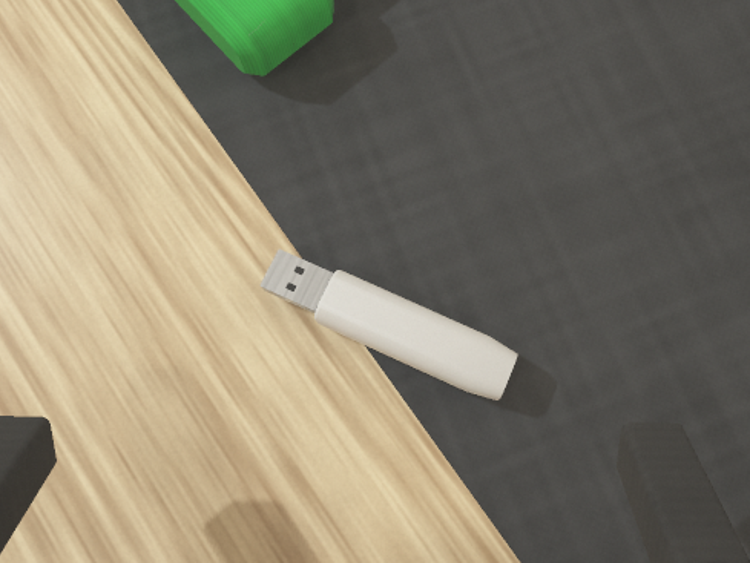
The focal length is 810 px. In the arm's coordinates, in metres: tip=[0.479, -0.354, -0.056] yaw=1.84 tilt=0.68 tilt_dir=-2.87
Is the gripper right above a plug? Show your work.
Plug: at (393, 325)
Spot straight below the gripper: (350, 445)
Gap right in the picture ≈ 0.008 m
Gap up in the picture ≈ 0.022 m
Picture right, in the arm's axes = (cos(yaw), sin(yaw)) = (cos(1.84), sin(1.84)) = (-0.266, 0.964)
Picture up, in the arm's axes = (-sin(yaw), cos(yaw)) = (-0.964, -0.266)
Move = gap right * picture right + gap up * picture up = 0.008 * (-0.266, 0.964) + 0.022 * (-0.964, -0.266) = (-0.023, 0.002) m
New position = tip + move = (0.479, -0.354) + (-0.023, 0.002) = (0.456, -0.352) m
Length of the move = sqrt((-0.023)^2 + 0.002^2) = 0.023 m
Lined up (within 0.02 m)? 0.023 >= 0.02, so no
